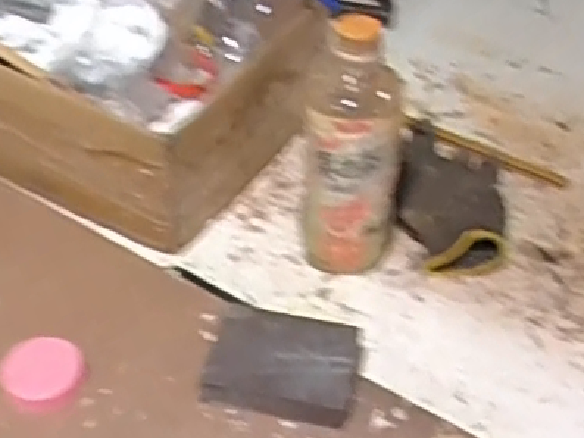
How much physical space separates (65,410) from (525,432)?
0.309 m

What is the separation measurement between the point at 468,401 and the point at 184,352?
0.667ft

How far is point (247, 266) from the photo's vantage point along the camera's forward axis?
2.204ft

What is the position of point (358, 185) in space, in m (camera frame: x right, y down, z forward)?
(0.047, -0.023, 0.591)

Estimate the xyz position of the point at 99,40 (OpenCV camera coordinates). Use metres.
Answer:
(-0.151, -0.140, 0.656)

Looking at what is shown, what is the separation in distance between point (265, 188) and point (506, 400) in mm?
280

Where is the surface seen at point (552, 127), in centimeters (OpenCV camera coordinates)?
(25.4, -9.0, 81.3)

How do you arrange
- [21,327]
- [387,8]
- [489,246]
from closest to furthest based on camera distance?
[21,327]
[489,246]
[387,8]

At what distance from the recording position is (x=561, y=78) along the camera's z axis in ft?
2.838

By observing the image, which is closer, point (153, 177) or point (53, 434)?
point (53, 434)

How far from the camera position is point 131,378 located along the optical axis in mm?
571

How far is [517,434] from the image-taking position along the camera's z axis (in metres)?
0.559

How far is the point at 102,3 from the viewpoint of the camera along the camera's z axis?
26.70 inches

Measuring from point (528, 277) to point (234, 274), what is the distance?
0.770ft

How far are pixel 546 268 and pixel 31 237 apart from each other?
0.409 meters

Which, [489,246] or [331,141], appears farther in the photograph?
[489,246]

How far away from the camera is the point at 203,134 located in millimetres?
619

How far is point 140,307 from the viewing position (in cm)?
61.5

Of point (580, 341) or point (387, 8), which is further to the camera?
point (387, 8)

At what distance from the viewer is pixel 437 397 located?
58.0 cm

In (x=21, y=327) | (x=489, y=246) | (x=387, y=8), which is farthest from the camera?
(x=387, y=8)

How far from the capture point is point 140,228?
2.186 ft

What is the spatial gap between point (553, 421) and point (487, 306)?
0.108m
